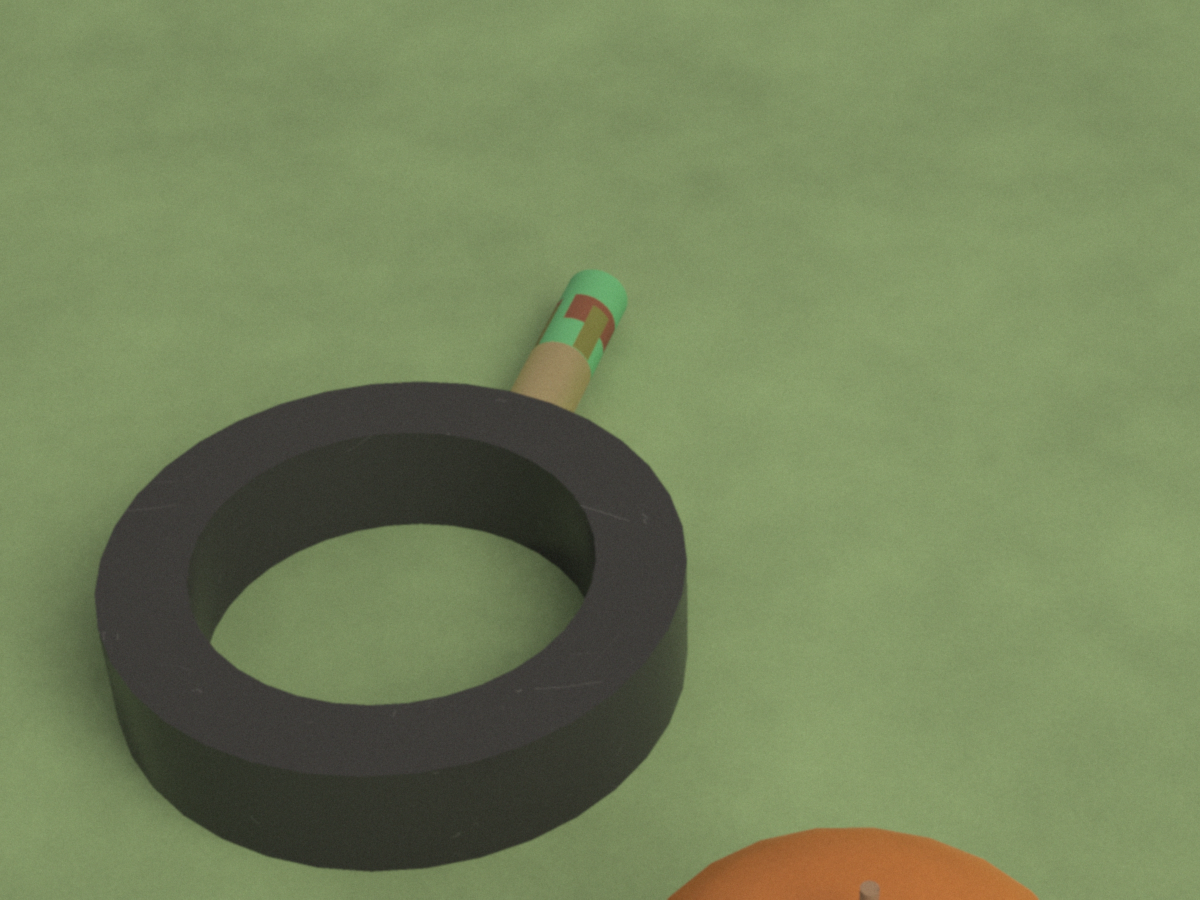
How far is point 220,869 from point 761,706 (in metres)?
0.103

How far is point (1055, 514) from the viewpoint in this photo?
0.474 meters

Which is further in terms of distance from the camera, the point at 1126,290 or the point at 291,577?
the point at 1126,290

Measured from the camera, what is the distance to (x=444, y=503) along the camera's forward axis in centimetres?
47.3

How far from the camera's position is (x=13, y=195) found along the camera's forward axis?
1.903 feet

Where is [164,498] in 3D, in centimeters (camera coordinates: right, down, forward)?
(-8.4, 0.9, 44.8)

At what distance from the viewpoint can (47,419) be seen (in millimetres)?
508

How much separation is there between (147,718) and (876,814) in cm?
13.0

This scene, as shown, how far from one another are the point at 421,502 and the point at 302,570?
0.028 m

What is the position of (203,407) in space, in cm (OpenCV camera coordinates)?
(-8.7, -0.9, 51.0)

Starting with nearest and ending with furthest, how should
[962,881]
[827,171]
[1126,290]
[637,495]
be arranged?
[962,881], [637,495], [1126,290], [827,171]

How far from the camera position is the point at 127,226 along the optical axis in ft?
1.862

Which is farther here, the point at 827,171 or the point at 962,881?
the point at 827,171

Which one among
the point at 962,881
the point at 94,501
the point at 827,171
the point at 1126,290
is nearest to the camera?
the point at 962,881

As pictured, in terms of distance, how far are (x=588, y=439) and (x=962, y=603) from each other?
0.262ft

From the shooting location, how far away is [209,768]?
1.314ft

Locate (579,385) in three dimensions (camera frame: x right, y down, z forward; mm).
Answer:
(-4, -14, 497)

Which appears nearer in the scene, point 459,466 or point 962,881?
point 962,881

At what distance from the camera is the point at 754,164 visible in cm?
58.2

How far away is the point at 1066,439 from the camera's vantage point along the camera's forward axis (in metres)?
0.493

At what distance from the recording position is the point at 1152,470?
48.4cm

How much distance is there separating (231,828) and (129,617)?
1.73 inches

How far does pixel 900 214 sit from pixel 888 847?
270 millimetres
